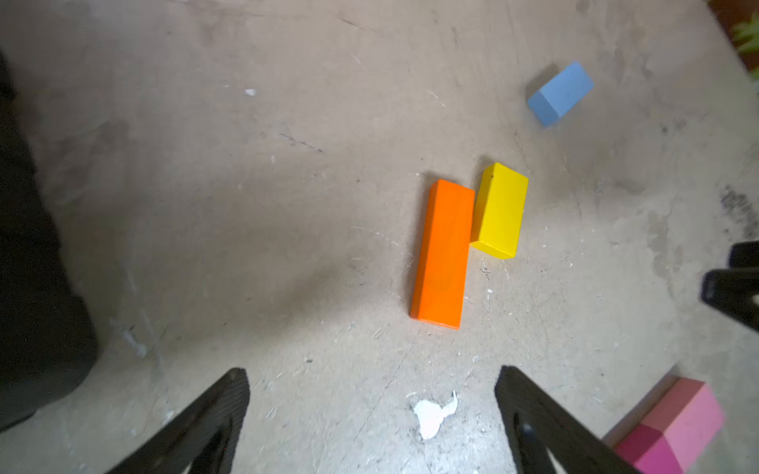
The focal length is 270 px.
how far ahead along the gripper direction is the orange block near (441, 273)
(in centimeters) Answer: 8 cm
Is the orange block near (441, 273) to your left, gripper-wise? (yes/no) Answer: no
